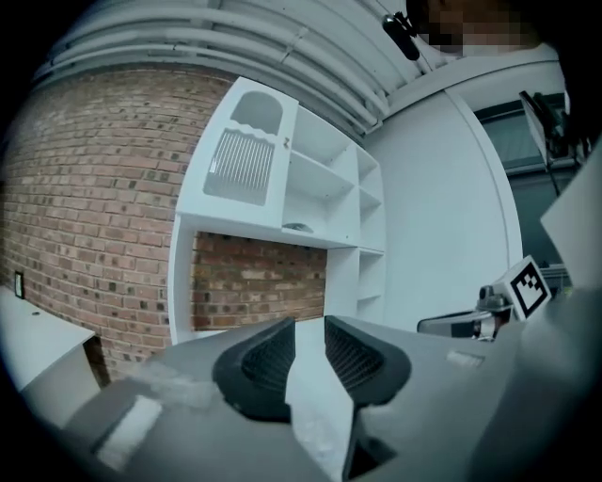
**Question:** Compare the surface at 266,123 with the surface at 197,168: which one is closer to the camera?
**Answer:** surface at 197,168

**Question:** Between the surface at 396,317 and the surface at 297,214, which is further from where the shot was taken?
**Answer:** surface at 396,317

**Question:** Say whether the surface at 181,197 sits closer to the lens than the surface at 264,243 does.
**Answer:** yes

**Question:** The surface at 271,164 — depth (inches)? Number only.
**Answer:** 16.6

